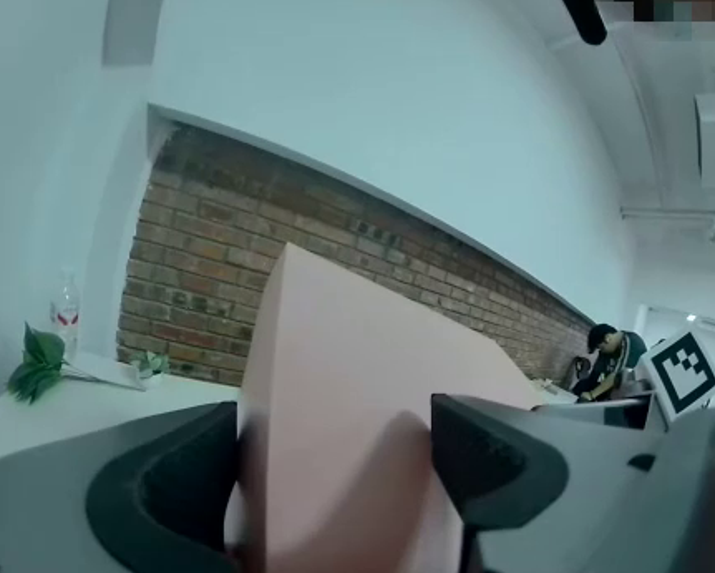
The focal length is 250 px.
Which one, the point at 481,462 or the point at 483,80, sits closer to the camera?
the point at 481,462

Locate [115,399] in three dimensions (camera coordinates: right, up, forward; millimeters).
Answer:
(-493, -238, 357)

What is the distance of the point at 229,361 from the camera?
78.3 cm

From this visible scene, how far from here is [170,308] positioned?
0.670 metres

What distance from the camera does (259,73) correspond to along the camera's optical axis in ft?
1.741

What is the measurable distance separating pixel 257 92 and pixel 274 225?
400mm

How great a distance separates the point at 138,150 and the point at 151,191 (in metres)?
0.140

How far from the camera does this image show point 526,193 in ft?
3.668

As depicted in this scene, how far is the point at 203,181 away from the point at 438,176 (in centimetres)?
79.4

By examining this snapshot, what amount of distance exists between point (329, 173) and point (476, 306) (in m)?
1.009

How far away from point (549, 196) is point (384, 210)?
1.083m

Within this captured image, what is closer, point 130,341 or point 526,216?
point 130,341

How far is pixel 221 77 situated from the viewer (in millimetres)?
489

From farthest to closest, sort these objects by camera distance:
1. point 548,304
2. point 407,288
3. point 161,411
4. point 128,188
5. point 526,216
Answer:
point 548,304
point 526,216
point 407,288
point 128,188
point 161,411

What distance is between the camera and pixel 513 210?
3.551 feet

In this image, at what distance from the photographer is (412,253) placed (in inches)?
40.57

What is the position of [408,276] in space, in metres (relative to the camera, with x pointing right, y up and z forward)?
(0.215, 0.041, 1.043)

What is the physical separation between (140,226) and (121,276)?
165mm

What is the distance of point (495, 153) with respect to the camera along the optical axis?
971 mm

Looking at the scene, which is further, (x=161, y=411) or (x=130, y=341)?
(x=130, y=341)

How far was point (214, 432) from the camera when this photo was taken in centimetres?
6.4

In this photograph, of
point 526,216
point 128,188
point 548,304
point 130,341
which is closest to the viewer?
point 128,188

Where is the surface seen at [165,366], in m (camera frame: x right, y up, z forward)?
(-0.435, -0.186, 0.465)
